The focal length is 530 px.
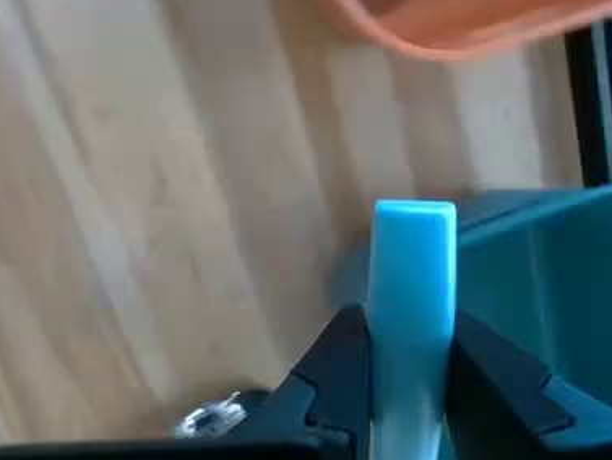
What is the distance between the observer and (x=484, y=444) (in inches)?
2.80

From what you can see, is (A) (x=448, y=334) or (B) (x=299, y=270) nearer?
(A) (x=448, y=334)

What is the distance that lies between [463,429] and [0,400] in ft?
0.704

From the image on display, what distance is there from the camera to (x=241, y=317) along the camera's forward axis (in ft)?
0.800

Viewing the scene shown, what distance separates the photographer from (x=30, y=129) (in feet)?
0.691

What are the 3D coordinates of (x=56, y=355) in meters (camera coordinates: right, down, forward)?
(-0.103, 0.052, 0.230)

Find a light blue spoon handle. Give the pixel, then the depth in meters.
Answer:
[414,293], 0.084 meters

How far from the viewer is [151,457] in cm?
3.5

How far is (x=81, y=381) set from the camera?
235 millimetres

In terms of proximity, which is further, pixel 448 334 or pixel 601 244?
pixel 601 244

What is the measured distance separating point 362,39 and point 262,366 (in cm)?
15.6

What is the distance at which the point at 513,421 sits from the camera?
61mm

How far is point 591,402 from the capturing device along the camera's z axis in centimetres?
6.3

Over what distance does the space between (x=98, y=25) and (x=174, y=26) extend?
0.027 meters

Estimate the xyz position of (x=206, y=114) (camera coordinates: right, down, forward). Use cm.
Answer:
(-4.0, -4.7, 22.3)

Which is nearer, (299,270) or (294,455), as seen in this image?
(294,455)

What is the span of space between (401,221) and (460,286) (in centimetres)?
18.9

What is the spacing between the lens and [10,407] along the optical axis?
23.1 centimetres
